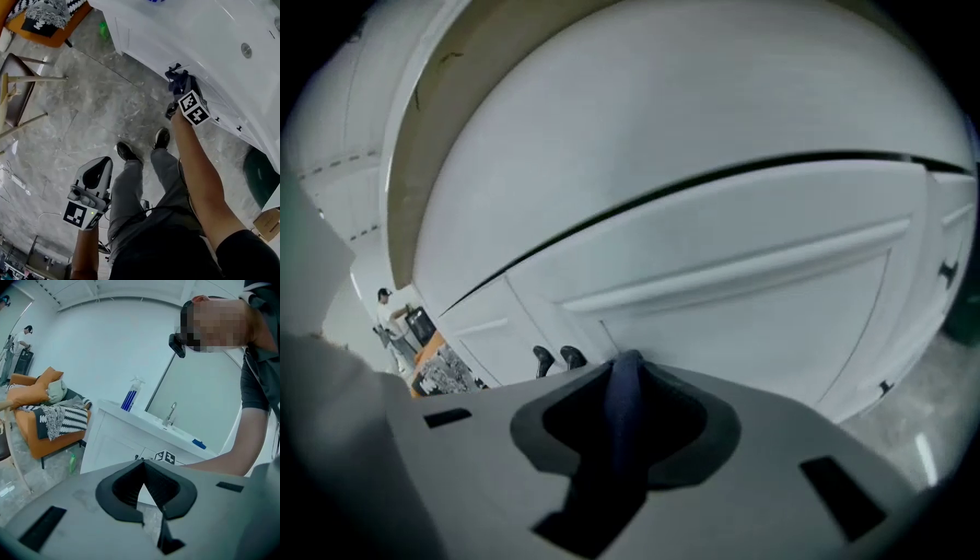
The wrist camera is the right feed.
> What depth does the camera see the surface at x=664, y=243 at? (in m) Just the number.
0.062
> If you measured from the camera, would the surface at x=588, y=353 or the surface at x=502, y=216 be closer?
surface at x=502, y=216
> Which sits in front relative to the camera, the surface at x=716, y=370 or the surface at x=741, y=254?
surface at x=741, y=254
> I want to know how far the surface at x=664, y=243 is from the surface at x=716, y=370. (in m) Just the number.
0.086
